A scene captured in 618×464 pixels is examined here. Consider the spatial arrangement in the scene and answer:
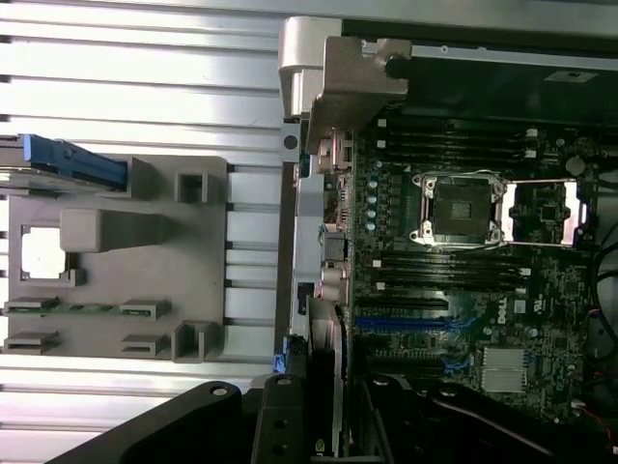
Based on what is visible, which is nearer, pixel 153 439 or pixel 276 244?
pixel 153 439

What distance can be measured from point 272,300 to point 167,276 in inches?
4.36

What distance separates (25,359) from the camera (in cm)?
39.5

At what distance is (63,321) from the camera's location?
0.39 m

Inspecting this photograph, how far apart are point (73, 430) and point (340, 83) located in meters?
0.46

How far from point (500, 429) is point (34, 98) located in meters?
0.48

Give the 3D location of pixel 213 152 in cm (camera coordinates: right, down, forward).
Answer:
(-9.7, -8.7, 39.2)

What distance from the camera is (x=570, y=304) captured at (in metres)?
0.39

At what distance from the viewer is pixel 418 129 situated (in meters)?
0.38

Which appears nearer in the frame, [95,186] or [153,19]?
[95,186]

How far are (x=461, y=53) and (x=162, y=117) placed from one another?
292mm

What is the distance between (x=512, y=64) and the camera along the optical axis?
0.761 feet

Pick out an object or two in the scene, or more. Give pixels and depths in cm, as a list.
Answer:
- gpu [326,387]: 12.6 cm

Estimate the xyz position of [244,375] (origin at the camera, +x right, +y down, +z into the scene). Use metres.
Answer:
(-0.067, 0.146, 0.397)

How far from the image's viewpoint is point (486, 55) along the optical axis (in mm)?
229

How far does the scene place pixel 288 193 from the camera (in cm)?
37.6

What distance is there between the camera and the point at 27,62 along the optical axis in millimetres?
385
